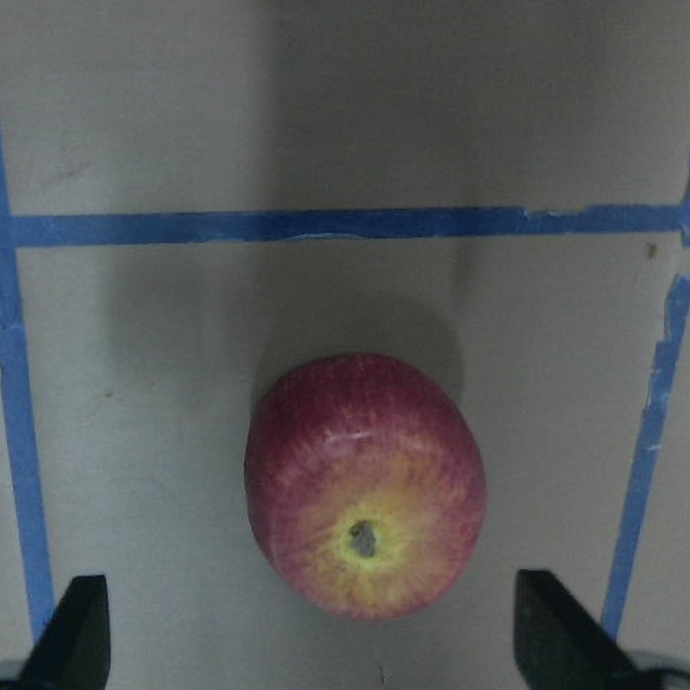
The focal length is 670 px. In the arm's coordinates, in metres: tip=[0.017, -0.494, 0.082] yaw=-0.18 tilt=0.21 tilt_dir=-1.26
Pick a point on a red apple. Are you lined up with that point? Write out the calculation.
Red apple: pixel (364, 475)
Spot straight below the gripper: (289, 519)
Gap right in the image ≈ 0.021 m
Gap up in the image ≈ 0.014 m
Image right, in the arm's axes = (cos(yaw), sin(yaw)) = (cos(-0.18), sin(-0.18)) = (0.984, -0.179)
Image up, in the arm's axes = (-sin(yaw), cos(yaw)) = (0.179, 0.984)
Move = gap right * image right + gap up * image up = 0.021 * (0.984, -0.179) + 0.014 * (0.179, 0.984) = (0.023, 0.010) m
Goal = tip + move = (0.017, -0.494) + (0.023, 0.010) = (0.040, -0.484) m
Distance to move = sqrt(0.023^2 + 0.010^2) = 0.025 m
Lined up (within 0.02 m)? 0.025 >= 0.02, so no
